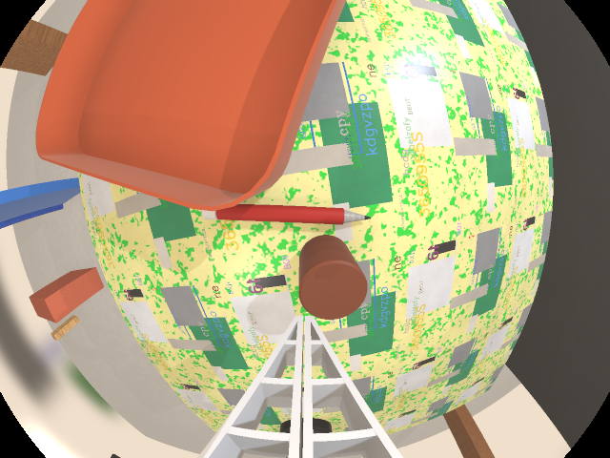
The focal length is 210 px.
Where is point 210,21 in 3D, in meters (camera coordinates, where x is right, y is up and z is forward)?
(-0.089, 0.194, 0.119)

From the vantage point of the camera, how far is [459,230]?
17.7 cm

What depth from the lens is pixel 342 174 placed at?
0.16 m

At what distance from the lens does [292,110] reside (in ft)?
0.29

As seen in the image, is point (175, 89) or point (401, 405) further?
point (401, 405)

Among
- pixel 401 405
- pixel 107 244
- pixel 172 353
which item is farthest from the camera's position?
pixel 401 405

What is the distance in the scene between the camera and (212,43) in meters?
0.13

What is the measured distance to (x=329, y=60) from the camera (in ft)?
0.46

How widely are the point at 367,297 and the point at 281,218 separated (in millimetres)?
111

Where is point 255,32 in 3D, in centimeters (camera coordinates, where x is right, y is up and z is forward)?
(-4.2, 16.8, 12.7)

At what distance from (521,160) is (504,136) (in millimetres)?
46

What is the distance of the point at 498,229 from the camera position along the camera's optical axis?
178 mm

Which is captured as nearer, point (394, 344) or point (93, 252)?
point (394, 344)

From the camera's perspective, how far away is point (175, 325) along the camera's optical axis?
20.0cm

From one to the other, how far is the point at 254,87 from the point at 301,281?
0.487ft

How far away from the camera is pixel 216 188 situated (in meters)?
0.16

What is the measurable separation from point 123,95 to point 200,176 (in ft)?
0.45
